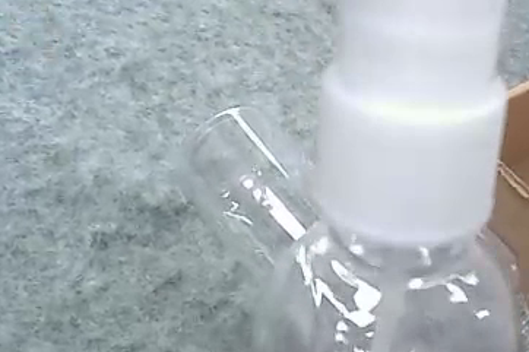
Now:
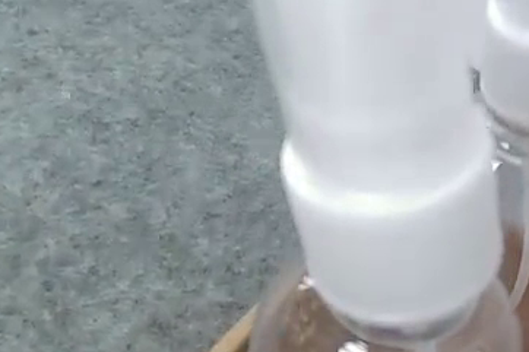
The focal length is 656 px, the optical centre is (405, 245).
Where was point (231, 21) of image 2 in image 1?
out of view
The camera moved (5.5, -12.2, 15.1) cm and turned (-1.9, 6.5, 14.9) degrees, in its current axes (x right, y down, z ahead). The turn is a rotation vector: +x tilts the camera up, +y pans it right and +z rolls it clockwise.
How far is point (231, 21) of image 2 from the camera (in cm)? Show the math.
In image 1: out of view, so can't triangulate
Depth ≈ 30.4 cm
